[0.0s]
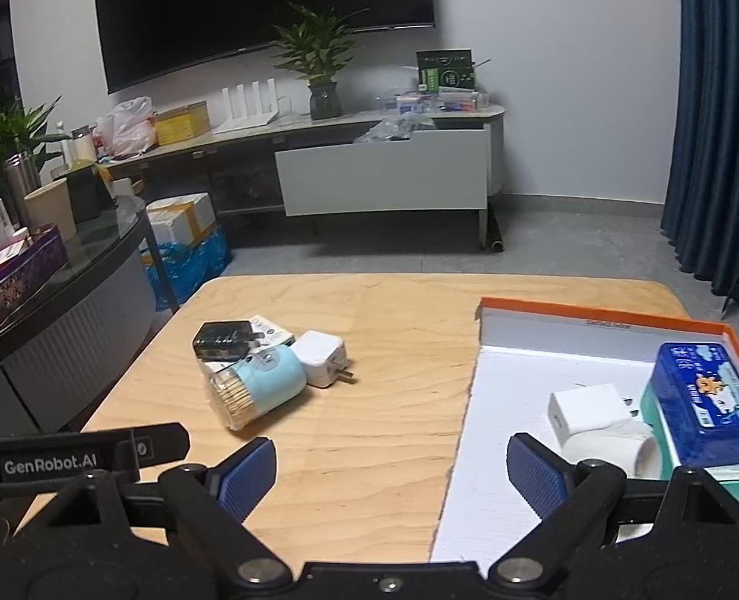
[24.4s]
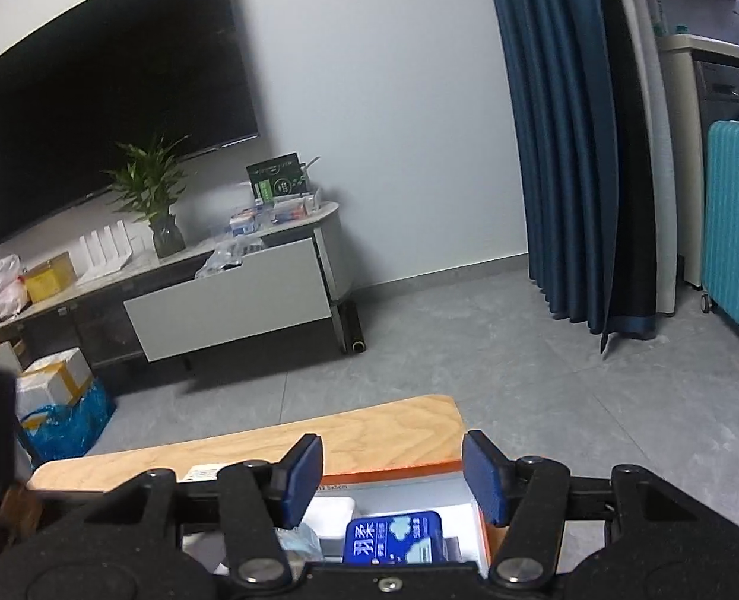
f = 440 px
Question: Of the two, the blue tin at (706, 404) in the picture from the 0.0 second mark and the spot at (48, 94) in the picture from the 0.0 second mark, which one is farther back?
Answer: The spot at (48, 94) in the picture from the 0.0 second mark.

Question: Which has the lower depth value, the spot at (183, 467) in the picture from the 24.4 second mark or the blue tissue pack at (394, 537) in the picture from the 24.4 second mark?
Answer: The blue tissue pack at (394, 537) in the picture from the 24.4 second mark.

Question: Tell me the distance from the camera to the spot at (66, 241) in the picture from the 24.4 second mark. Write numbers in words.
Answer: One hundred forty-two centimetres.

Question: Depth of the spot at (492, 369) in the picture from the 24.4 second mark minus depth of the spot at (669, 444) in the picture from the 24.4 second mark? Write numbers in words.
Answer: Forty-one centimetres.

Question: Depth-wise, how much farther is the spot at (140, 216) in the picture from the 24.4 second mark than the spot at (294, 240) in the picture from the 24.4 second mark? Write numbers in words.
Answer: Twenty centimetres.

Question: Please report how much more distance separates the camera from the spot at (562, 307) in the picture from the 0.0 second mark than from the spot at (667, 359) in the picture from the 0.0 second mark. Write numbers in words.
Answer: Eight centimetres.

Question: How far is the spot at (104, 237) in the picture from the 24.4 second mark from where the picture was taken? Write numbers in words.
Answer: One hundred forty-one centimetres.

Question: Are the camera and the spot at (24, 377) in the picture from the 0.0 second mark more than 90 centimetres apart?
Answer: No.

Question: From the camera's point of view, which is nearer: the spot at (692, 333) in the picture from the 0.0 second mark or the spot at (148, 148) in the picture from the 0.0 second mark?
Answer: The spot at (692, 333) in the picture from the 0.0 second mark.

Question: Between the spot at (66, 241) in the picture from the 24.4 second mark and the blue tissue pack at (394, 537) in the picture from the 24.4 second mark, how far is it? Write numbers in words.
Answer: One hundred seventy-four centimetres.

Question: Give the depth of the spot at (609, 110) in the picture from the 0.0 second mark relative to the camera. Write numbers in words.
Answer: One hundred twenty-nine centimetres.

